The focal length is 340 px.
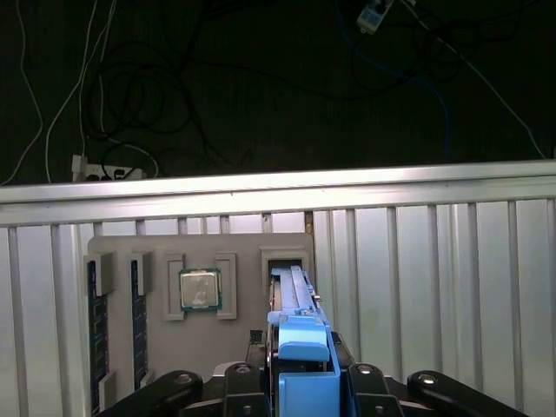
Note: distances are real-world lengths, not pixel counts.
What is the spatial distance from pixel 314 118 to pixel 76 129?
80.4 cm

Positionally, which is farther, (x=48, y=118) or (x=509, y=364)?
(x=48, y=118)

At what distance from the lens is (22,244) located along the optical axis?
320 millimetres

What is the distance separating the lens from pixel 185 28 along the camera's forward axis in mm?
1137

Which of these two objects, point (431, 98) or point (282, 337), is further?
point (431, 98)

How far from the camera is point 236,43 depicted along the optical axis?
1.141 m

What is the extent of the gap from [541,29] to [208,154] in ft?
4.006

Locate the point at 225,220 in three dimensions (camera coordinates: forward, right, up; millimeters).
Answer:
(326, -50, -7)

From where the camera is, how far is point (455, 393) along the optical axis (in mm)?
99

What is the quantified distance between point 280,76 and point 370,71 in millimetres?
307

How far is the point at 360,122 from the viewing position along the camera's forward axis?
116.2cm

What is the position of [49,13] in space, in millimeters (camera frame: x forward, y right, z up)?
(1139, -767, 669)

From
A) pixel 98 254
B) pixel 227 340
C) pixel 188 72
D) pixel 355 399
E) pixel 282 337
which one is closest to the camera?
pixel 355 399

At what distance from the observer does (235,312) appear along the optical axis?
308 millimetres

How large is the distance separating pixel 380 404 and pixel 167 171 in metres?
1.143

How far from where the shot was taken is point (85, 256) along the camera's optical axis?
0.958 feet

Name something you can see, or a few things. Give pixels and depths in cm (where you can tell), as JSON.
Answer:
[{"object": "disk", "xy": [292, 296]}, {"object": "grey parts tray", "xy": [235, 347], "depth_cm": 31.9}, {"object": "processor", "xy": [199, 289], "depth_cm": 30.5}]

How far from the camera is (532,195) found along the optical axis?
0.333 m
